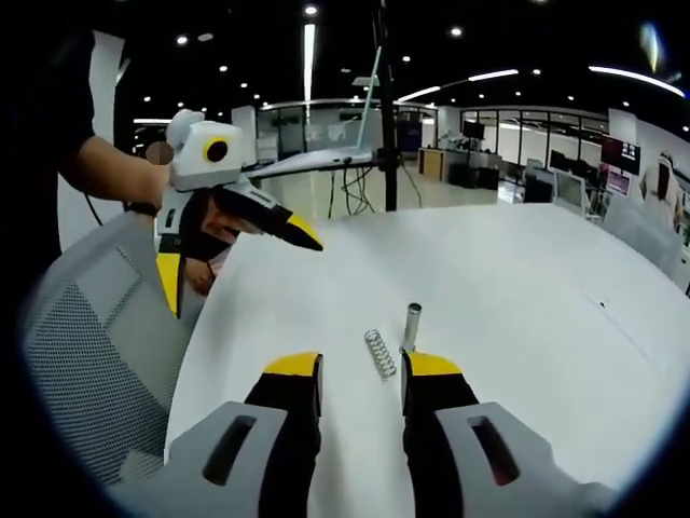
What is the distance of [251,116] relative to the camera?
4.555 metres

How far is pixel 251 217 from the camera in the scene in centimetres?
22.1

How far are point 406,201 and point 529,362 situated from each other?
11.374ft

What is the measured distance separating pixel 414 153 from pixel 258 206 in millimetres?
6086

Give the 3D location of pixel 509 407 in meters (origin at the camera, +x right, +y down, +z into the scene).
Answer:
(0.135, 0.133, 0.130)

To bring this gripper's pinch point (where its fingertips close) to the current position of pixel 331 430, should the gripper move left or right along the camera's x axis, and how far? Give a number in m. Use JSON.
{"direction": "left", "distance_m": 0.021}

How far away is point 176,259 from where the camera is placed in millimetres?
132

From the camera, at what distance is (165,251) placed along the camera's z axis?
0.427 feet

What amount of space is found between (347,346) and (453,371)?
5.99 inches

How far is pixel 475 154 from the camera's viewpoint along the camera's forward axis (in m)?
4.179

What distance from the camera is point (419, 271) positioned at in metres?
0.335

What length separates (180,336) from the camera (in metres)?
0.207

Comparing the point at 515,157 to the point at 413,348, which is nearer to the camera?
the point at 413,348

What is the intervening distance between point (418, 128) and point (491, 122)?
6.784 ft

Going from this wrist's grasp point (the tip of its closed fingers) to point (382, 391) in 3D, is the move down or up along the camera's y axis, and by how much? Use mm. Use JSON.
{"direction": "down", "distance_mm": 55}

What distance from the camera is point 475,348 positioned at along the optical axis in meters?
0.198

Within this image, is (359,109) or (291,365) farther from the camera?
(359,109)

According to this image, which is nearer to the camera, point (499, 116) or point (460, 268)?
point (460, 268)

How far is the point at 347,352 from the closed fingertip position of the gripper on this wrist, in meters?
0.092

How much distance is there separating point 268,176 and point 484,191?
4.904 meters

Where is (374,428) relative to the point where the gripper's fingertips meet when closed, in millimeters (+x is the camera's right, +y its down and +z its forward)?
(12, 72, 12)

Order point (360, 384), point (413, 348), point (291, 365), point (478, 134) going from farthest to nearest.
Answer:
point (478, 134), point (413, 348), point (360, 384), point (291, 365)

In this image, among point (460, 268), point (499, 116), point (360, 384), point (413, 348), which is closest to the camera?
point (360, 384)

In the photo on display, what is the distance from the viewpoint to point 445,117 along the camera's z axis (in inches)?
196.19

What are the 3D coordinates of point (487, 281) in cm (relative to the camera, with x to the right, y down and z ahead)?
(19.9, 4.0, 29.8)

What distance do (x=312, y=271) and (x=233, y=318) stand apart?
0.141 meters

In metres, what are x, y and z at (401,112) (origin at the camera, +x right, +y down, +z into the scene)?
(1.238, -3.677, 5.041)
